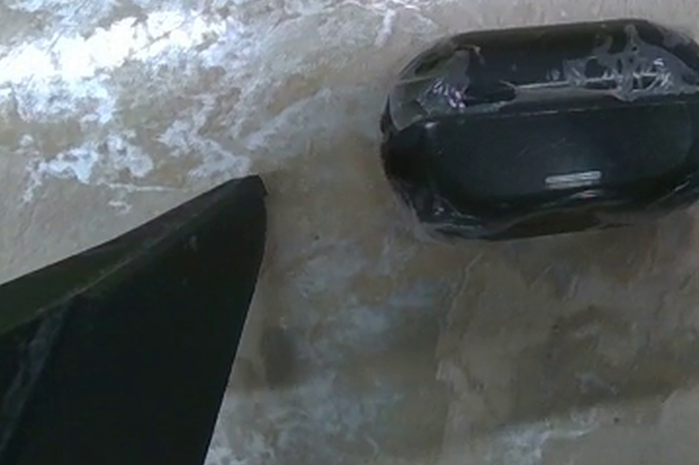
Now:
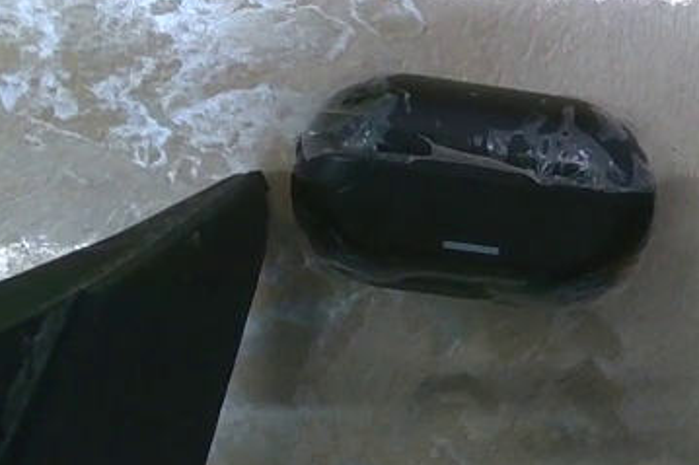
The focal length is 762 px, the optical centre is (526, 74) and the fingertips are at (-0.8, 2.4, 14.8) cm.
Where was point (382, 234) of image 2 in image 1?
[490, 185]
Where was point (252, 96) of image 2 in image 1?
[316, 102]
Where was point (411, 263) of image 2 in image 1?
[521, 207]
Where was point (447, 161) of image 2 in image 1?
[532, 100]
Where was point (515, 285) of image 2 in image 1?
[620, 204]
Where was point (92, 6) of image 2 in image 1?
[138, 60]
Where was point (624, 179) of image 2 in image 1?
[698, 79]
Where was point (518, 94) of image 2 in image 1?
[575, 25]
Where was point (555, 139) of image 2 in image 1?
[626, 55]
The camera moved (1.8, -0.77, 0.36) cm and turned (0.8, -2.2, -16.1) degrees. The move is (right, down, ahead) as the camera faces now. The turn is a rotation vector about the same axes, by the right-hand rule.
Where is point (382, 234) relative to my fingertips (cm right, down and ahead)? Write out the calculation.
In image 1: (490, 185)
Lens distortion: small
Without the rotation = (490, 185) rotated by (-0.8, 2.2, 16.1) degrees = (488, 185)
Parallax in x = 488 - 382 = 106 px
Pixels from centre = 488 - 526 = -38 px
Depth = (focal length * move right - pixels from centre * move ahead) / parallax = (762 * 1.8 - (-38) * 0.36) / 106 = (1371.6 - (-13.68)) / 106 = 1385.28 / 106 = 13.1 cm
Right of the camera = (x - centre x) * depth / focal length = (382 - 526) * 13.1 / 762 = -2.5 cm
Down from the camera = (y - centre y) * depth / focal length = (234 - 74) * 13.1 / 762 = 2.8 cm
Offset = (right, down, depth) - fingertips = (-2.5, 2.8, 13.1) - (-0.8, 2.4, 14.8) = (-1.7, 0.4, -1.7) cm
Would closing now pinch that exact spot? maybe
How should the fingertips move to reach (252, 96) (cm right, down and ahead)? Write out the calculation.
In image 1: (316, 102)
Lens distortion: small
Without the rotation = (316, 102) rotated by (-0.8, 2.2, 16.1) degrees = (346, 57)
Parallax in x = 346 - 252 = 94 px
Pixels from centre = 346 - 526 = -180 px
Depth = (focal length * move right - pixels from centre * move ahead) / parallax = (762 * 1.8 - (-180) * 0.36) / 94 = (1371.6 - (-64.8)) / 94 = 1436.4 / 94 = 15.3 cm
Right of the camera = (x - centre x) * depth / focal length = (252 - 526) * 15.3 / 762 = -5.5 cm
Down from the camera = (y - centre y) * depth / focal length = (96 - 74) * 15.3 / 762 = 0.4 cm
Offset = (right, down, depth) - fingertips = (-5.5, 0.4, 15.3) - (-0.8, 2.4, 14.8) = (-4.7, -2.0, 0.5) cm
Would closing now pinch that exact spot? no
